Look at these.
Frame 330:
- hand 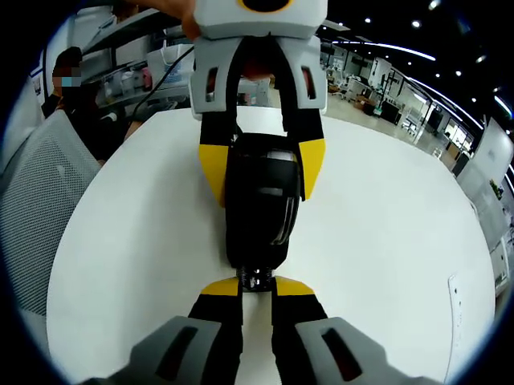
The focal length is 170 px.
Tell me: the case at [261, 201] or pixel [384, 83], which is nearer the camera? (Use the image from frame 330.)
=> case at [261, 201]
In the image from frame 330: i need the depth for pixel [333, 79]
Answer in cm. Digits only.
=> 364.7
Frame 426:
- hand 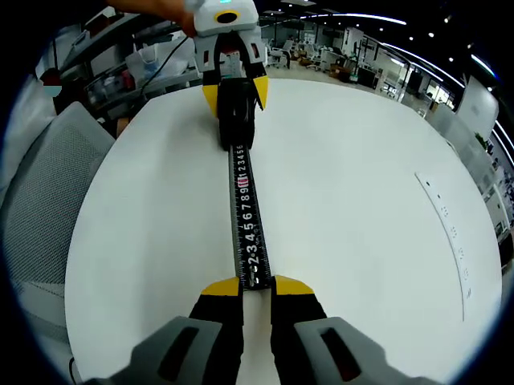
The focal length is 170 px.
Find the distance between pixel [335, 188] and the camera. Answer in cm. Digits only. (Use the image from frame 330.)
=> 20.9
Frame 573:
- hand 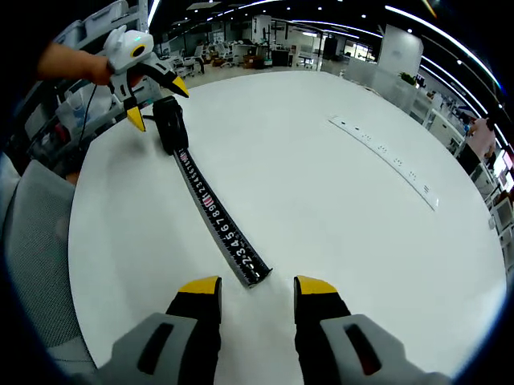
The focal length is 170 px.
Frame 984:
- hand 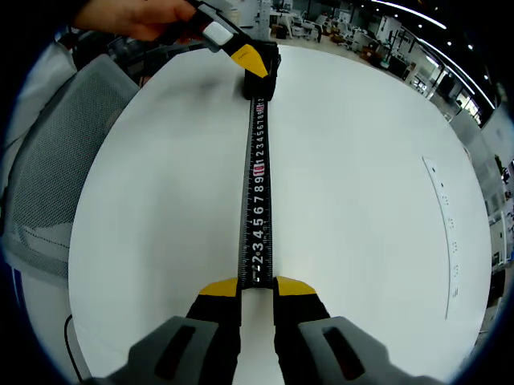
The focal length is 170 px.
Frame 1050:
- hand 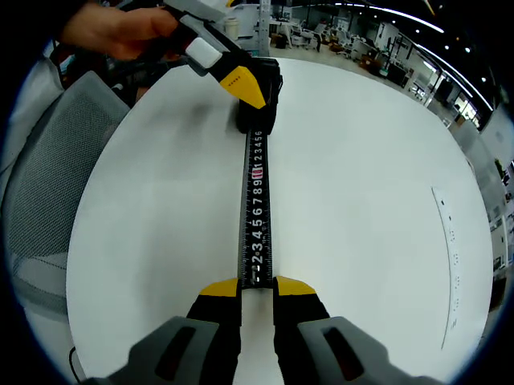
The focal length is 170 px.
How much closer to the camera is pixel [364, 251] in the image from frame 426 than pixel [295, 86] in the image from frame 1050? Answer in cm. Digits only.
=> 13.5
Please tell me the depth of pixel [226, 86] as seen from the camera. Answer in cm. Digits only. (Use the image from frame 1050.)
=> 13.2
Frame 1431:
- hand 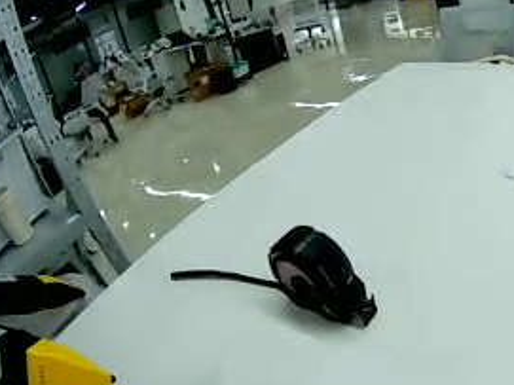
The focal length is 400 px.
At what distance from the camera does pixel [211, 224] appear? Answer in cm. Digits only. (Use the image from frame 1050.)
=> 14.9
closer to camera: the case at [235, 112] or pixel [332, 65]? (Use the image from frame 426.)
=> case at [235, 112]
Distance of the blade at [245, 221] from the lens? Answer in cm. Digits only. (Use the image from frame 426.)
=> 13.9
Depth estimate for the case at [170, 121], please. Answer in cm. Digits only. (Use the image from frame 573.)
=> 21.3
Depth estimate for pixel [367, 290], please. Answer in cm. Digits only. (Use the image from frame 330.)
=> 12.1
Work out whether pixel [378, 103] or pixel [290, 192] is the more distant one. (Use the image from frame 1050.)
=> pixel [378, 103]
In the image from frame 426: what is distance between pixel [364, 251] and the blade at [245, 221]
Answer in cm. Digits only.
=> 12.0
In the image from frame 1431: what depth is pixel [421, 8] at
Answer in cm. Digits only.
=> 491.2
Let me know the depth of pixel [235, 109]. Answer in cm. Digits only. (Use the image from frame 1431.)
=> 404.4
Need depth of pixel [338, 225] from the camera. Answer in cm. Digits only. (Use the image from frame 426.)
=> 15.7
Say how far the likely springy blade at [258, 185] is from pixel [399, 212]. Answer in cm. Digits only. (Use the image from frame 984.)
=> 17.4
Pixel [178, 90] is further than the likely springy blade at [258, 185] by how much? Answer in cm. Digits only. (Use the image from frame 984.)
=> 9.1
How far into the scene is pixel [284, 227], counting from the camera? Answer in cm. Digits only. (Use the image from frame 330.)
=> 9.9
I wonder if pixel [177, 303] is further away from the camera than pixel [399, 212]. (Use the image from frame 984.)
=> no
